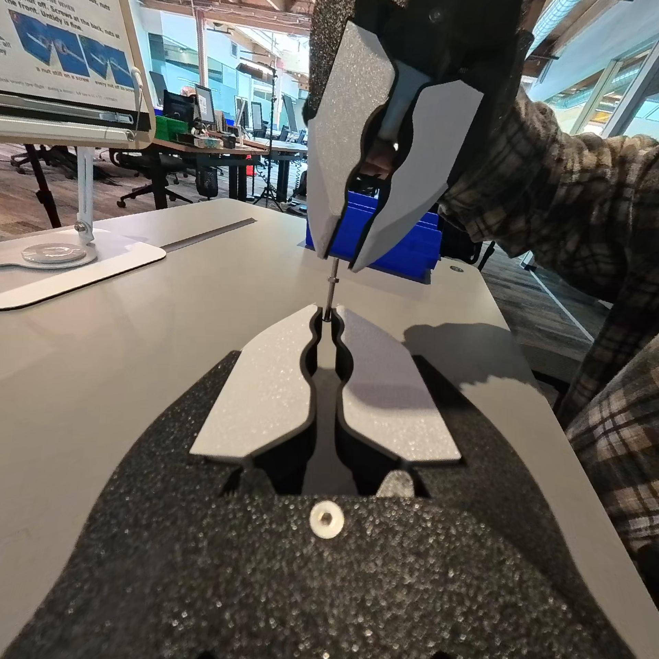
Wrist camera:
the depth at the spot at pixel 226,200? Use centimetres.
81.4 centimetres
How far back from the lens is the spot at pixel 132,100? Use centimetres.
37.0 centimetres
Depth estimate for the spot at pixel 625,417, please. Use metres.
0.236 metres
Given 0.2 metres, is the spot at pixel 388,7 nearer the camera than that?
yes
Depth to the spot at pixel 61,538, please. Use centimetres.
14.9 centimetres
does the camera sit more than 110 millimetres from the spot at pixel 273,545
no
